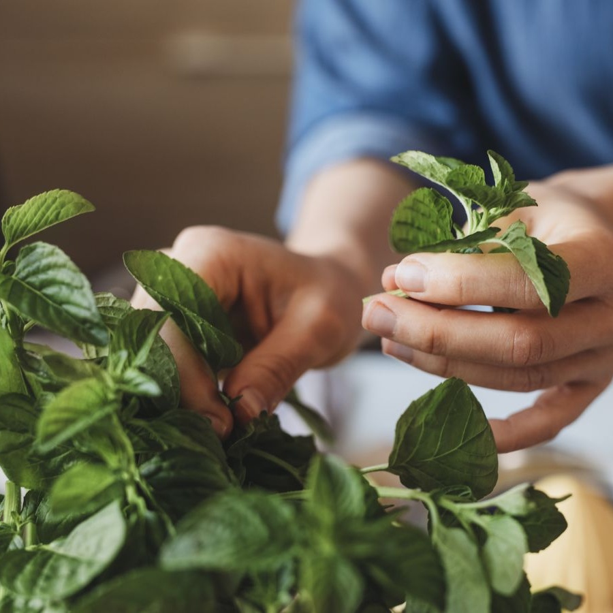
Tell me if the surface at <152, 512> is nearer to the camera than 0.9 m. (Y/N) Y.
Range to the mint sprig at <481, 218>? Around 0.450 m.
Relative to the camera, is the surface at <244, 408> farther off than the surface at <148, 431>? (Y/N) Y.
Tell me how far into the scene the green leaf at <233, 535> sits, measured from the camera. Around 0.361 m.
What's the as-the-crow-flies distance from the mint sprig at <481, 218> to the green leaf at <233, 535>? Around 0.153 m.
Give the 3D distance separating the surface at <244, 408> and the surface at <152, 512>. Around 0.096 m.
What's the range from the camera to the surface at <1, 435>? Around 0.408 m.
